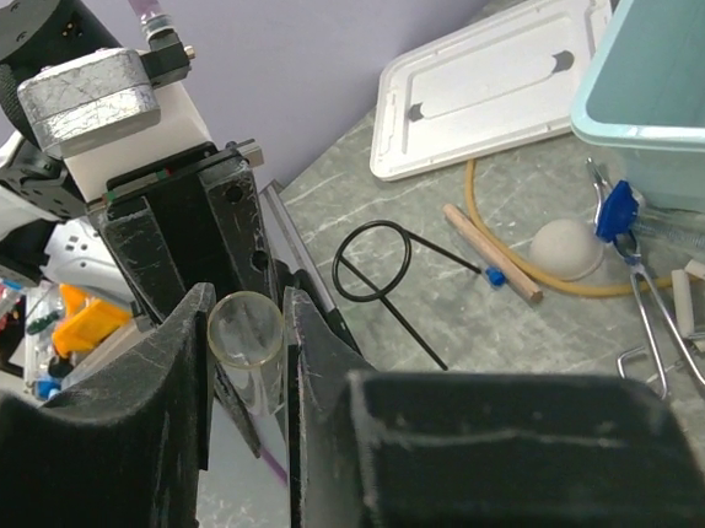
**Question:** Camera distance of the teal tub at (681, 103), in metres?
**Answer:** 0.474 metres

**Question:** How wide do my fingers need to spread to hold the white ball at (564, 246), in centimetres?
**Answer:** 6.0 centimetres

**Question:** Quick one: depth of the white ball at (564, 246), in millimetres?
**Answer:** 496 millimetres

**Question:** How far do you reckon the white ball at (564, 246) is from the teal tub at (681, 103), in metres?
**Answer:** 0.161 metres

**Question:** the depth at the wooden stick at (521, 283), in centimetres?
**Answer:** 50.3 centimetres

